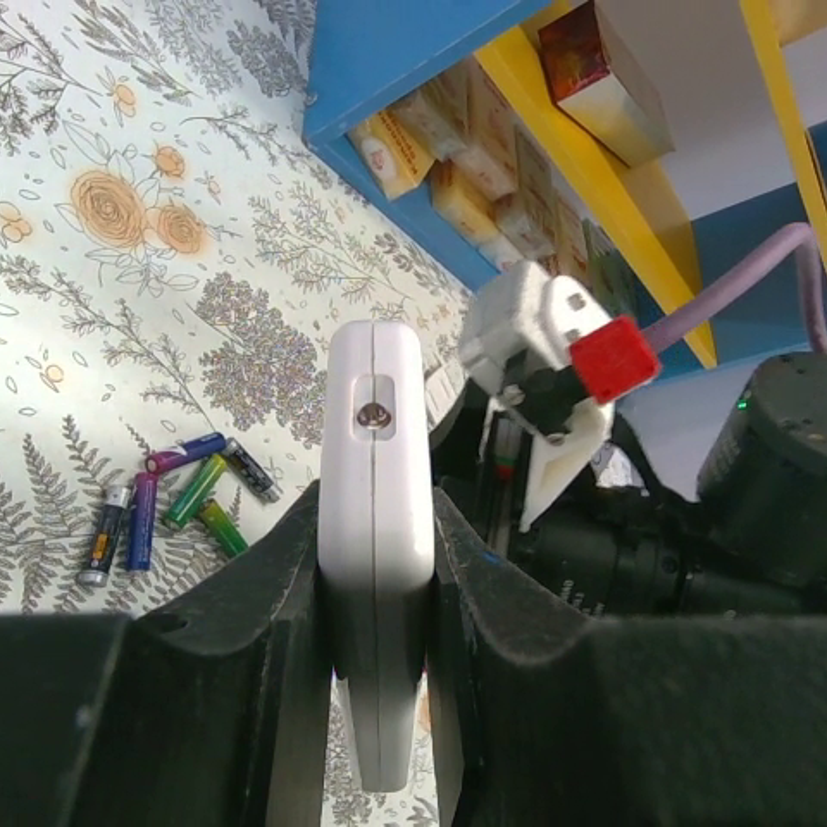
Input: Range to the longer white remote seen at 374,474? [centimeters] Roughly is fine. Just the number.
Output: 10
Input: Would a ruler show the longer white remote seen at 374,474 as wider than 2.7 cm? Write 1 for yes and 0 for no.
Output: 0
